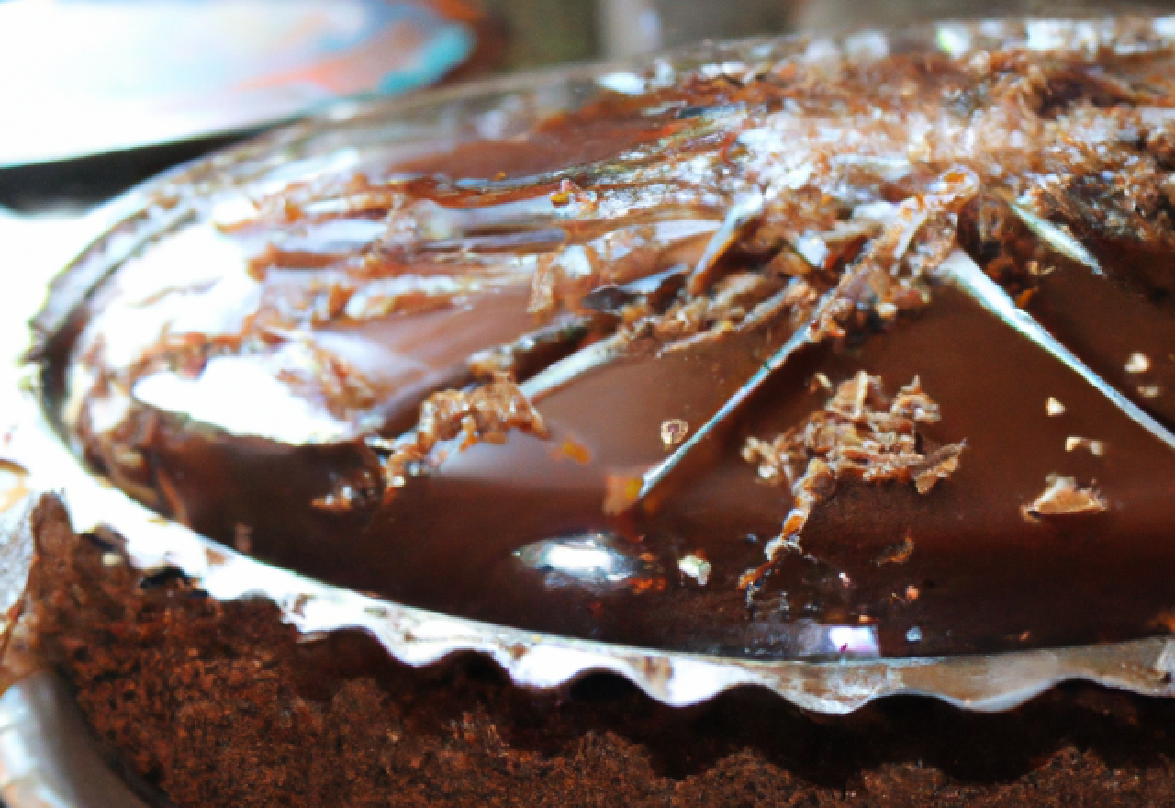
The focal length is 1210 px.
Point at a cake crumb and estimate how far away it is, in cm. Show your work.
Position in the image: (1065, 500)
Edges: (1021, 509), (1100, 496)
Size in pixels = sqrt((1100 - 1021)^2 + (509 - 496)^2) = 80 px
Actual size: about 1.1 cm
Depth = focal length * actual size / size in pixels = 1210 * 1.1 / 80 = 16.6 cm
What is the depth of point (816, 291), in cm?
17.3
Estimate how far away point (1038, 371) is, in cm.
16.8
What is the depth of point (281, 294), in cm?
19.5
